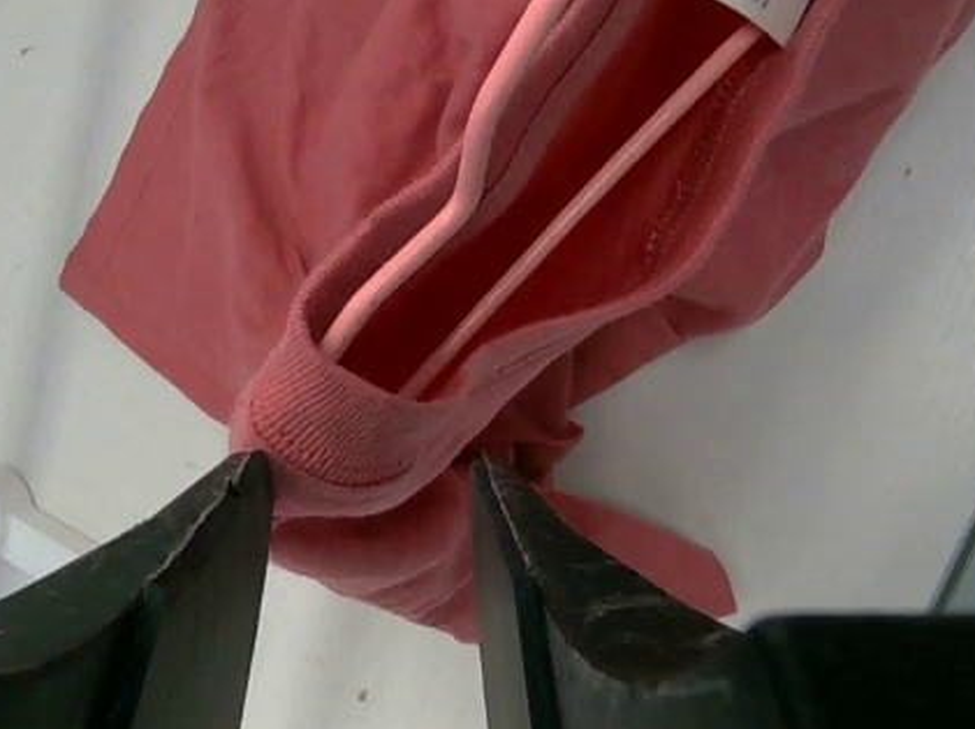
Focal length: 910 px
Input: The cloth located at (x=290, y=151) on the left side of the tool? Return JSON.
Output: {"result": true}
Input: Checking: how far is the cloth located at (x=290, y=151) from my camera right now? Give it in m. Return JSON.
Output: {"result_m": 0.443}
